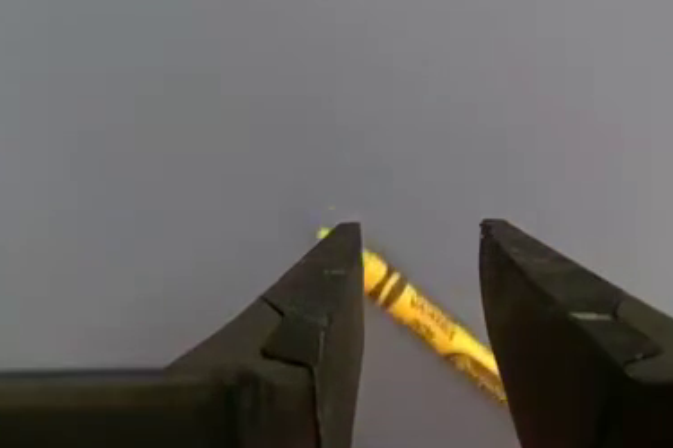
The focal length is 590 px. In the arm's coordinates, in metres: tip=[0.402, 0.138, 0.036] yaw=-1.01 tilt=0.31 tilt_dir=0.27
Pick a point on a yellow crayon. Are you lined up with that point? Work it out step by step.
Yellow crayon: at (390, 291)
Spot straight below the gripper: (388, 222)
Gap right in the image: about 0.001 m
Gap up in the image: about -0.017 m
Image right, in the arm's axes = (cos(yaw), sin(yaw)) = (cos(-1.01), sin(-1.01)) = (0.532, -0.847)
Image up, in the arm's axes = (-sin(yaw), cos(yaw)) = (0.847, 0.532)
Move = gap right * image right + gap up * image up = 0.001 * (0.532, -0.847) + (-0.017) * (0.847, 0.532) = (-0.014, -0.010) m
Goal = tip + move = (0.402, 0.138) + (-0.014, -0.010) = (0.388, 0.128) m
Distance to move = sqrt((-0.014)^2 + (-0.010)^2) = 0.017 m
Lined up (within 0.02 m)? 0.017 < 0.02, so yes
